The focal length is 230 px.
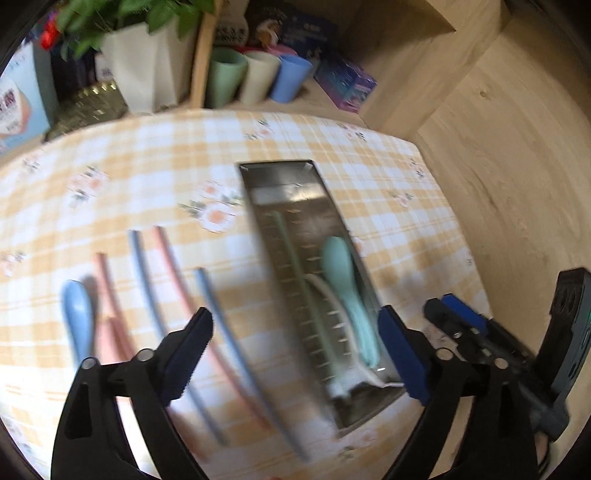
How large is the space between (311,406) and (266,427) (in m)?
0.050

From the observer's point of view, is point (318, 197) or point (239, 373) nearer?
point (239, 373)

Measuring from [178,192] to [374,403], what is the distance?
12.11 inches

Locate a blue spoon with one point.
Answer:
[77, 314]

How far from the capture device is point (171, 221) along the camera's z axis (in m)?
0.216

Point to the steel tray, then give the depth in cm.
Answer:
(281,174), 26.3 cm

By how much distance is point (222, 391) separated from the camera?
0.164 metres

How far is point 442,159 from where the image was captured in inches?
17.92

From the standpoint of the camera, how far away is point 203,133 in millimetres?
285

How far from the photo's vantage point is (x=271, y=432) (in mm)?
159

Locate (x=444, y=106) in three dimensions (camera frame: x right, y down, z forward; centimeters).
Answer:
(38.2, -35.2, 40.1)

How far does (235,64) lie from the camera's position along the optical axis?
29.4 centimetres

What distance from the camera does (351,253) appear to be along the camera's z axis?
0.228 meters

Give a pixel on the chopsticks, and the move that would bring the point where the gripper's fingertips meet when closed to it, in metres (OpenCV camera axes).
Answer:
(145, 283), offset (-0.140, 0.001, 0.050)

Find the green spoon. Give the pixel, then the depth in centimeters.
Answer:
[347,292], 22.4 centimeters

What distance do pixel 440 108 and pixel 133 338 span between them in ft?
2.387

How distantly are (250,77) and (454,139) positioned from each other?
48.2cm

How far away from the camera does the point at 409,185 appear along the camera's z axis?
41.0 cm

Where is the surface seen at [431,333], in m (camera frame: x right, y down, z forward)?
(0.201, 0.129, 0.270)

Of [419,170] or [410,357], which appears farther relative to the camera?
[419,170]

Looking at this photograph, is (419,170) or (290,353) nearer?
(290,353)
